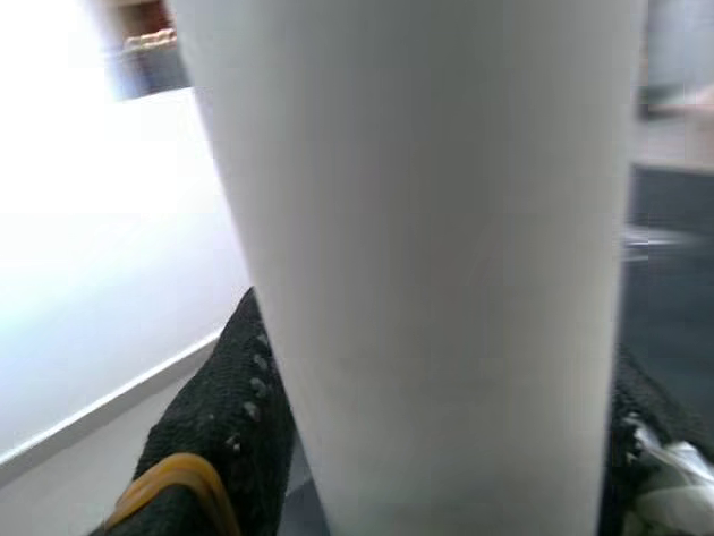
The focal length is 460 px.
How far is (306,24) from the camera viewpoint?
38mm

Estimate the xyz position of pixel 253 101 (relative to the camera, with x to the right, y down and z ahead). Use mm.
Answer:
(-10, -16, 43)

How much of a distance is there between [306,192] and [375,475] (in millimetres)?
36

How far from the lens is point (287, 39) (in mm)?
39

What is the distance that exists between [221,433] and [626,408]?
0.053 m

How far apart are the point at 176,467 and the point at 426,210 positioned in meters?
0.044

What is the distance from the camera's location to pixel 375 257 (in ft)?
0.158

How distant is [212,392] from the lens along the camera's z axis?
0.200ft

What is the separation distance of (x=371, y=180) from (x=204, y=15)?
22 mm

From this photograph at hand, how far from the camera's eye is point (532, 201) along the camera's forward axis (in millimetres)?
45

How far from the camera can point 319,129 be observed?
0.140 ft

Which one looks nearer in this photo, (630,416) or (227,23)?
(227,23)

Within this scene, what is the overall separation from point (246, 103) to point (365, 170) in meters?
0.013

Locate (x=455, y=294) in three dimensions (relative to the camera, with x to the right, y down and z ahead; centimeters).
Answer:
(1.1, 0.3, 4.9)

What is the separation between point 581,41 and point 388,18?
0.018 m

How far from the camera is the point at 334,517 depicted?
68 mm

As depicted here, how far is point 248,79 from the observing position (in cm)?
4.2

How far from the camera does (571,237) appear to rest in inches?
1.89

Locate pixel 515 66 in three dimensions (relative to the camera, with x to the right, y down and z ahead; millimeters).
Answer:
(14, -18, 39)
